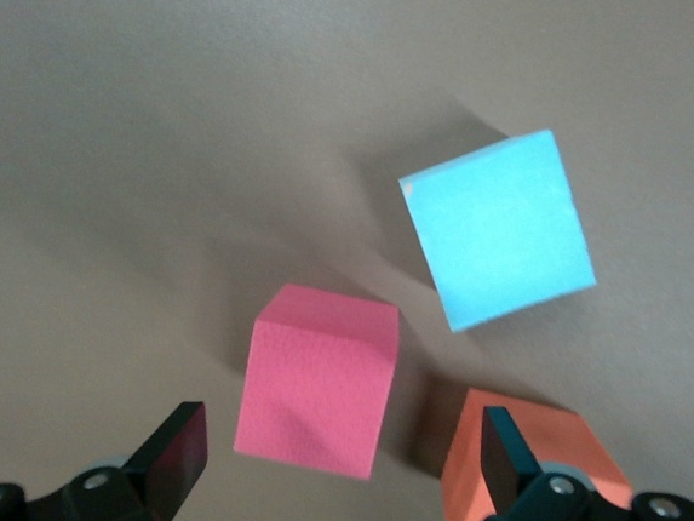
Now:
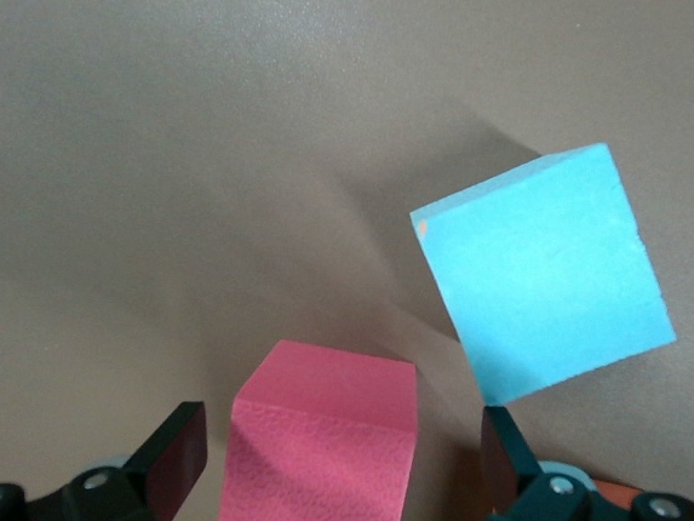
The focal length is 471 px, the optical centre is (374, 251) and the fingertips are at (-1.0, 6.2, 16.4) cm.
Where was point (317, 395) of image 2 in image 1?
[321, 323]
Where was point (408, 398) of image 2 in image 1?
[392, 332]
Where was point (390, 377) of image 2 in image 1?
[377, 315]
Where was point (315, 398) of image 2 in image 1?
[319, 324]
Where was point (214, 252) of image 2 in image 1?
[232, 208]
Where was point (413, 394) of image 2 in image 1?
[396, 329]
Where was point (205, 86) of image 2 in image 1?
[229, 66]
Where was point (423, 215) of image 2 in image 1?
[409, 180]
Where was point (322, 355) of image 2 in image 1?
[322, 296]
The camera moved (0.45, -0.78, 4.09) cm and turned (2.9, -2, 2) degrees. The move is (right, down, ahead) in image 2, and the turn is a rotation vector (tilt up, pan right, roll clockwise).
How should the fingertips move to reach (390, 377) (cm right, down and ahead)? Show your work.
In image 1: (377, 315)
Lens distortion: small
Corrected for the turn = (377, 315) rotated by (-2.9, 2, -2) degrees = (396, 339)
Parallax in y = 339 − 377 = -38 px
Pixels from centre = 339 − 251 = 88 px
Depth = (focal length × move down − pixels from centre × move ahead) ÷ parallax = (471 × (-0.78) − 88 × 4.09) ÷ (-38) = (-367.38 − 359.92) ÷ (-38) = -727.3 ÷ (-38) = 19.1 cm
Right of the camera = (x − centre x) × depth ÷ focal length = (390 − 374) × 19.1 ÷ 471 = 0.6 cm
Down from the camera = (y − centre y) × depth ÷ focal length = (377 − 251) × 19.1 ÷ 471 = 5.1 cm
From the fingertips = (right, down, depth) − fingertips = (0.6, 5.1, 19.1) − (-1.0, 6.2, 16.4) = (1.6, -1.1, 2.7) cm
Between the fingers? no
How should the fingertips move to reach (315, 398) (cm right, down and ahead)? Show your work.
In image 1: (319, 324)
Lens distortion: small
Corrected for the turn = (319, 324) rotated by (-2.9, 2, -2) degrees = (338, 350)
Parallax in y = 350 − 398 = -48 px
Pixels from centre = 350 − 251 = 99 px
Depth = (focal length × move down − pixels from centre × move ahead) ÷ parallax = (471 × (-0.78) − 99 × 4.09) ÷ (-48) = (-367.38 − 404.91) ÷ (-48) = -772.29 ÷ (-48) = 16.1 cm
Right of the camera = (x − centre x) × depth ÷ focal length = (315 − 374) × 16.1 ÷ 471 = -2.0 cm
Down from the camera = (y − centre y) × depth ÷ focal length = (398 − 251) × 16.1 ÷ 471 = 5.0 cm
From the fingertips = (right, down, depth) − fingertips = (-2.0, 5.0, 16.1) − (-1.0, 6.2, 16.4) = (-1.0, -1.2, -0.3) cm
Between the fingers? maybe
